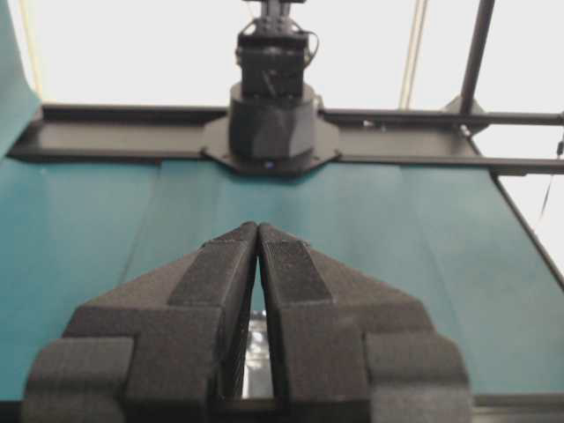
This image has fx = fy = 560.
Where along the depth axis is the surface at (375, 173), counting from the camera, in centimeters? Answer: about 80.3 centimeters
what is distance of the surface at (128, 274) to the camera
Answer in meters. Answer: about 0.581 meters
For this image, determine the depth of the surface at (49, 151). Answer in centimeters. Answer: about 81.5 centimeters
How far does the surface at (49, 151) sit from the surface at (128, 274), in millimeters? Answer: about 329 millimeters
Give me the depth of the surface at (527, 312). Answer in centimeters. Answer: about 55.8 centimeters
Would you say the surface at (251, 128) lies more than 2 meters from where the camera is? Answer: no
